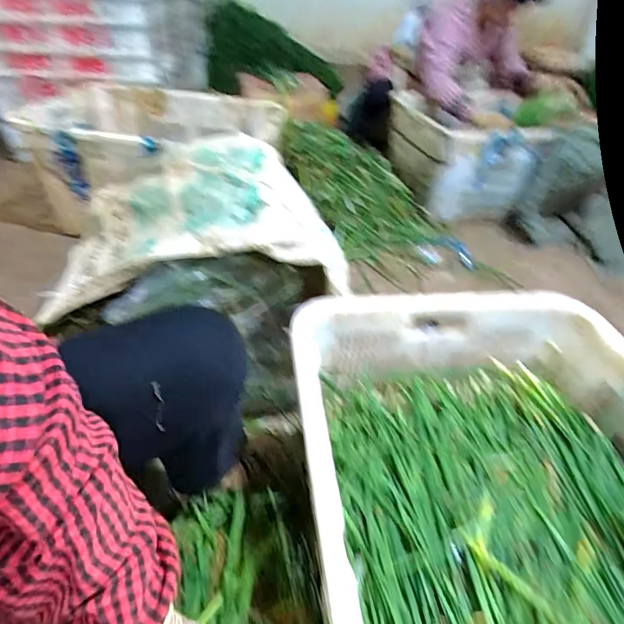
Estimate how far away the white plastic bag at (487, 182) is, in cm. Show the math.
Opposite edges: (437, 221), (525, 140)
Physical span ≈ 39.0 cm
Apparent span = √((525 − 437)² + (221 − 140)²) = 120 px
Focal length ≈ 430 px
Depth = focal length × physical span / apparent span = 430 × 39.0 / 120 = 139.8 cm
